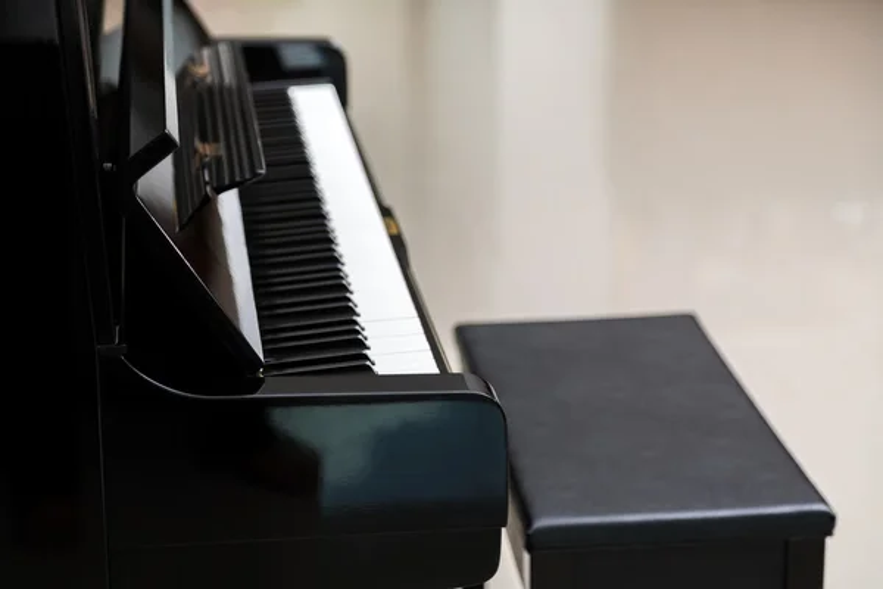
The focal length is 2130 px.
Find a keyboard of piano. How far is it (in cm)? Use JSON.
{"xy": [324, 249], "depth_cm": 260.7}
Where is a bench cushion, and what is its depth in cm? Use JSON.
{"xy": [636, 436], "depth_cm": 261.2}
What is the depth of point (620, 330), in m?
2.917
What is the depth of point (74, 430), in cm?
212.7
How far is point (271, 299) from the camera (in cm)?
244.4
